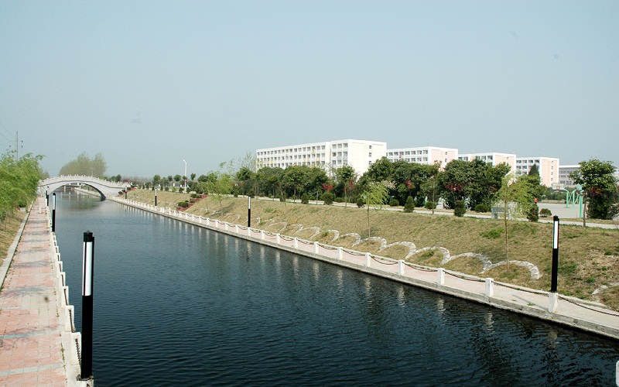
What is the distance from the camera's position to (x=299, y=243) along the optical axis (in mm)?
35156

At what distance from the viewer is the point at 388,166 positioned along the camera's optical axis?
191ft

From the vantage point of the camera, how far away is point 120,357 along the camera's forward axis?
523 inches

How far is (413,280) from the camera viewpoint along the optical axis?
23.1 m

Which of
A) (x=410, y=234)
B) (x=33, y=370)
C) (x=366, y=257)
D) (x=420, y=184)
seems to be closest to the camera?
(x=33, y=370)

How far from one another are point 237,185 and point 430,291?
55.7 metres

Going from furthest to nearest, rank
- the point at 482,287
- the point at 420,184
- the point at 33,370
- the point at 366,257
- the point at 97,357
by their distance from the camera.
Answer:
the point at 420,184 → the point at 366,257 → the point at 482,287 → the point at 97,357 → the point at 33,370

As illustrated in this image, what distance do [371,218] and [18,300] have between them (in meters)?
25.5

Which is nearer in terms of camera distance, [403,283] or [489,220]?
[403,283]

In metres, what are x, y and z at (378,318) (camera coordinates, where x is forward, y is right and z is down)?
(17.78, 2.60, 4.68)

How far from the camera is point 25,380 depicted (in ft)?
34.5

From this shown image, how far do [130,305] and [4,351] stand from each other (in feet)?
22.4

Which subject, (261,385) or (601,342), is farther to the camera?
(601,342)

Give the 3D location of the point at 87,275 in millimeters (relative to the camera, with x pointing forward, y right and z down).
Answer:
(10102, -4719, 1738)

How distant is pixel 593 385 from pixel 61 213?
74.8m

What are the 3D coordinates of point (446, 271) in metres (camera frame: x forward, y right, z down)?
(23.38, 6.77, 3.83)

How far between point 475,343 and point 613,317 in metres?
5.31

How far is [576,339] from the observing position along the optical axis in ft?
50.6

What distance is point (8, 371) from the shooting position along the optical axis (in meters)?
11.0

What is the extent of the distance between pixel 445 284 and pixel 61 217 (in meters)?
56.7

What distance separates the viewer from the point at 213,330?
16.0 meters

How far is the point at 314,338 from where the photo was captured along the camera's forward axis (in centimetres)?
1542
